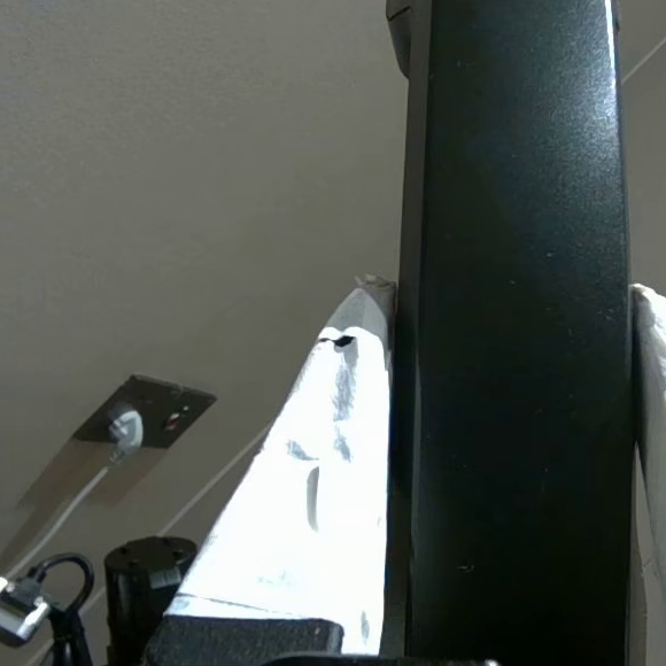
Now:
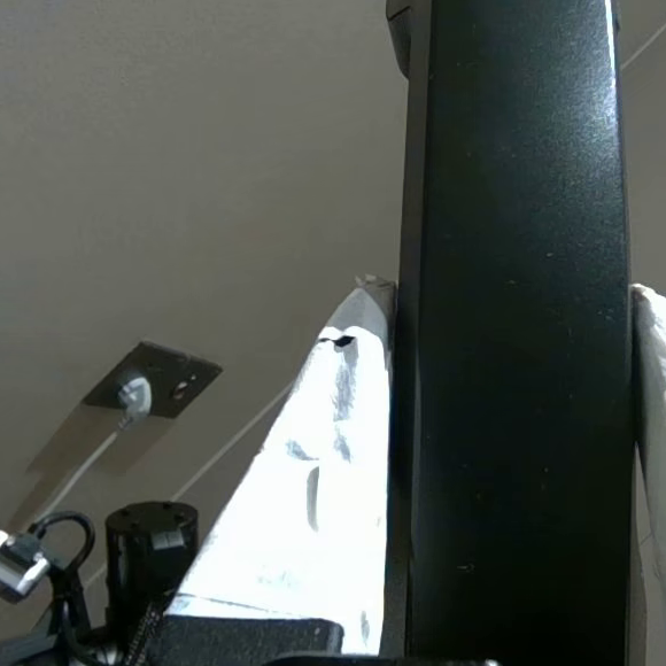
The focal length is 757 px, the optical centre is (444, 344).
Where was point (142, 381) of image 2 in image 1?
[134, 415]
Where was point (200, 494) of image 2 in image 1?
[194, 521]
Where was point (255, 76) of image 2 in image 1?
[245, 109]
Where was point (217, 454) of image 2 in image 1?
[212, 479]
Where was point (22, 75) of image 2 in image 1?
[5, 118]
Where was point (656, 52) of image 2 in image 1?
[650, 70]
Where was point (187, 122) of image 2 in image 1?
[176, 157]
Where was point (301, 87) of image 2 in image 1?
[292, 118]
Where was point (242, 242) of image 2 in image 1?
[235, 272]
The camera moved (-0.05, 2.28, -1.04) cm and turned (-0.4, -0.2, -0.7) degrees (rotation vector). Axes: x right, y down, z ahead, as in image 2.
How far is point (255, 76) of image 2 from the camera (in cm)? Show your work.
In image 1: (245, 109)
Lens distortion: small
Without the rotation = (245, 109) rotated by (0.4, 0.2, 0.7) degrees = (250, 101)
Shift in y = 101 - 76 = 25 px
Pixels from centre = 101 - 344 = -243 px
Depth = (focal length * move down - pixels from centre * move ahead) / shift = (757 * 2.28 - (-243) * (-1.04)) / 25 = (1725.96 - 252.72) / 25 = 1473.24 / 25 = 58.9 cm
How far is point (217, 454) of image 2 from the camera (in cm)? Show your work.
In image 1: (212, 479)
Lens distortion: small
Without the rotation = (212, 479) rotated by (0.4, 0.2, 0.7) degrees = (214, 471)
Shift in y = 471 - 454 = 17 px
Pixels from centre = 471 - 344 = 127 px
Depth = (focal length * move down - pixels from centre * move ahead) / shift = (757 * 2.28 - 127 * (-1.04)) / 17 = (1725.96 - (-132.08)) / 17 = 1858.04 / 17 = 109.3 cm
